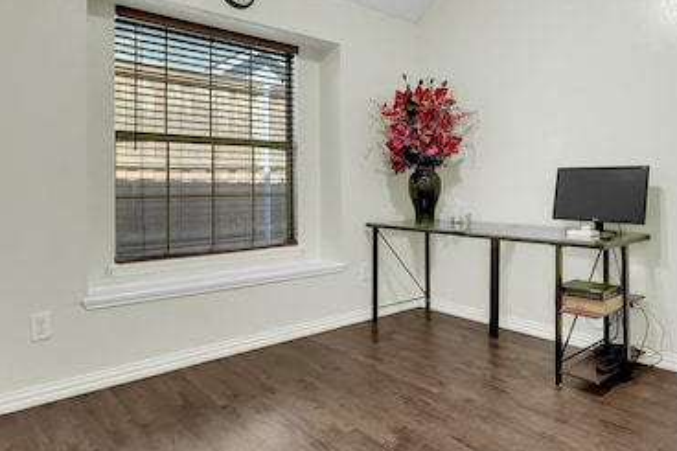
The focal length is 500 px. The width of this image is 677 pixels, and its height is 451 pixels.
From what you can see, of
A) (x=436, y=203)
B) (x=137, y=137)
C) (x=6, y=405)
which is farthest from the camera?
(x=436, y=203)

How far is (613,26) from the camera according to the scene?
2653 mm

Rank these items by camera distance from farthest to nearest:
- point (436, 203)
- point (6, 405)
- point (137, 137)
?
1. point (436, 203)
2. point (137, 137)
3. point (6, 405)

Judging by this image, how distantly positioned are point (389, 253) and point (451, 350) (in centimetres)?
107

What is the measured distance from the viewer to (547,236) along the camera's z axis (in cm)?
261

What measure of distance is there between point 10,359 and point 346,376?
156 centimetres

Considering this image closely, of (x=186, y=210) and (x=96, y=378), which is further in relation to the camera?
(x=186, y=210)

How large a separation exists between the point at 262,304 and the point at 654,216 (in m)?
2.43

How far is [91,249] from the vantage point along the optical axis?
10.0 feet

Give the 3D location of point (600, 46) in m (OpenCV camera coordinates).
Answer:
(1.60, -1.09, 2.73)

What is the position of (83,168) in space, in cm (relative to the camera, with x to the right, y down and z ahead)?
(-125, -31, 270)

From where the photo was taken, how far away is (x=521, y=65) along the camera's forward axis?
319 cm

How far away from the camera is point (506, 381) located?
2.55 meters

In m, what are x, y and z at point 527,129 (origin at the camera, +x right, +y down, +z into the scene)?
(1.30, -0.66, 3.20)

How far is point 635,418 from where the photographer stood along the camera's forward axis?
2.07 metres

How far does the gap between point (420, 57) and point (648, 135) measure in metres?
1.98

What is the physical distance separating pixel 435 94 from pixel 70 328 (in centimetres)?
257

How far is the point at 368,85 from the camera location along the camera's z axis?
3705 mm

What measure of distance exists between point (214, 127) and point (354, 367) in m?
1.78

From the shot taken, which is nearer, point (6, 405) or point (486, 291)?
point (6, 405)

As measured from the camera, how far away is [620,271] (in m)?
2.70

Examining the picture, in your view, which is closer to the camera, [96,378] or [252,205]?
[96,378]

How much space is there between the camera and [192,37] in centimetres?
326
